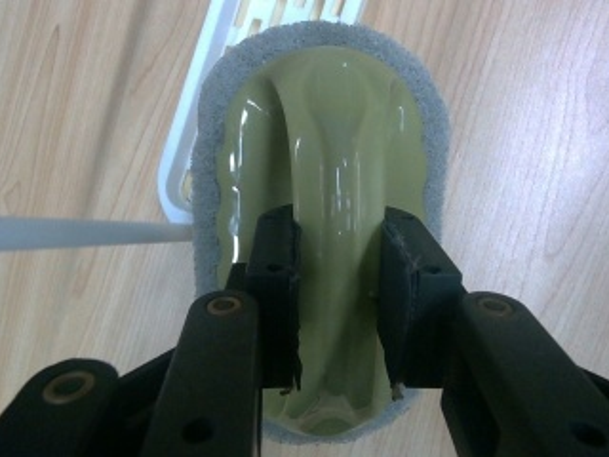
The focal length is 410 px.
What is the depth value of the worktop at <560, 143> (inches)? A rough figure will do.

Maybe 7 inches.

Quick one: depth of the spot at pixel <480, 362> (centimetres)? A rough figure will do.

It's 6 centimetres away.

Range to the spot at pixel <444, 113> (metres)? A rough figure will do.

The depth is 0.13 metres.

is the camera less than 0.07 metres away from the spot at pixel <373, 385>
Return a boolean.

False

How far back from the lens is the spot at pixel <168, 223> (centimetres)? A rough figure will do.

Depth: 22 centimetres.

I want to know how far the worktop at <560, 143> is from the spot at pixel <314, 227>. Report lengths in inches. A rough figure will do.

I get 6 inches.

